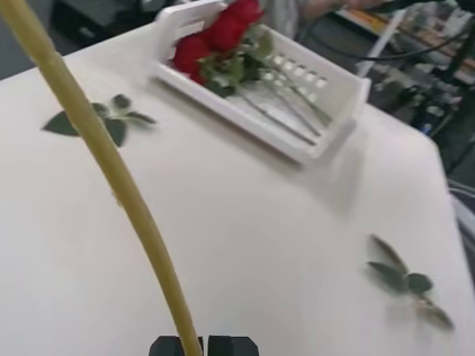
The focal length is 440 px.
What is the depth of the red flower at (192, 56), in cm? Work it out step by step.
Physical size ≈ 5.2 cm
Edges: (175, 52), (202, 59)
Apparent size = √((202 - 175)² + (59 - 52)²) = 28 px
Distance = focal length · physical size / apparent size = 440 · 5.2 / 28 = 81.7 cm
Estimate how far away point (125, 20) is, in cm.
246.9
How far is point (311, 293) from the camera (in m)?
0.504
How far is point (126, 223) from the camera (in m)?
0.484
